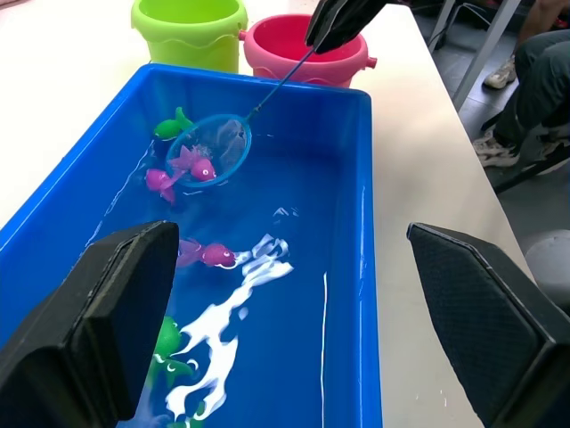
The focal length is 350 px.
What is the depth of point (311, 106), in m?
0.267
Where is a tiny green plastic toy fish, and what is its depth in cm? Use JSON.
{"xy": [169, 128], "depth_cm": 28.1}
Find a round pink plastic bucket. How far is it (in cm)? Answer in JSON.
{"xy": [273, 44], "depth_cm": 33.0}
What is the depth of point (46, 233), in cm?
19.0
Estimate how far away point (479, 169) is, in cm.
34.1
